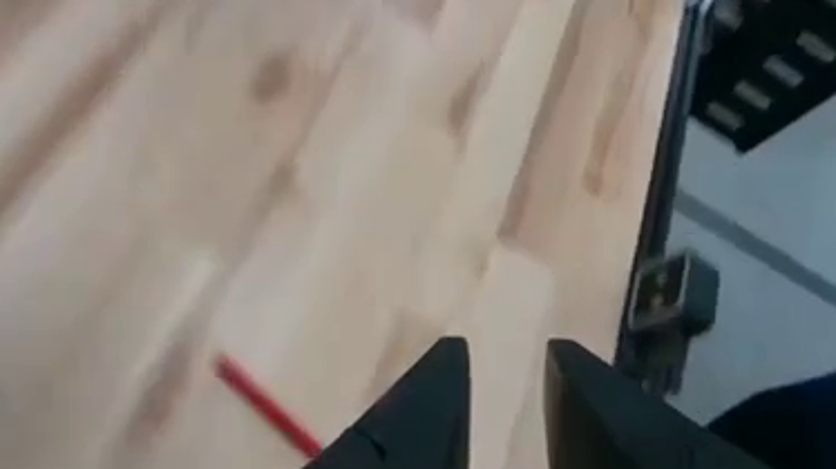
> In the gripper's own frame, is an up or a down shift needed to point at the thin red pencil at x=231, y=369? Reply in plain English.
For pointing at the thin red pencil at x=231, y=369, the required vertical shift in the gripper frame is down.
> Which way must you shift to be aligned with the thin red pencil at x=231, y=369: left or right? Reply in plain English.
Horizontally, the thin red pencil at x=231, y=369 is offset from the gripper to the left.
